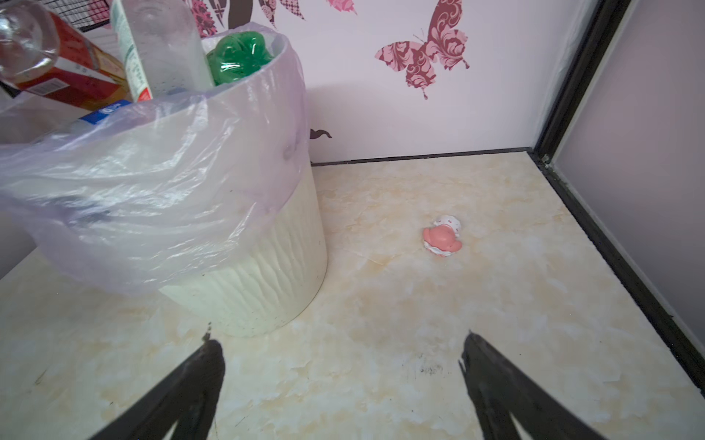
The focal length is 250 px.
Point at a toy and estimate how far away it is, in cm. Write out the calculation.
Pixel: (442, 235)
Edges: (441, 215), (442, 256)
Size in the image = sqrt((442 - 441)**2 + (256 - 215)**2) = 41 px
Real size ~ 6.7 cm
Depth = focal length * real size / size in the image = 250 * 6.7 / 41 = 40.9 cm
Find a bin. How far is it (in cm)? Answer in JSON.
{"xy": [267, 285], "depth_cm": 28.4}
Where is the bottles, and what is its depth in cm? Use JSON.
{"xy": [160, 45], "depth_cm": 21.3}
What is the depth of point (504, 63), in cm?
49.8
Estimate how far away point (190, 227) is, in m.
0.180
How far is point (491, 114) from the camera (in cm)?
55.5
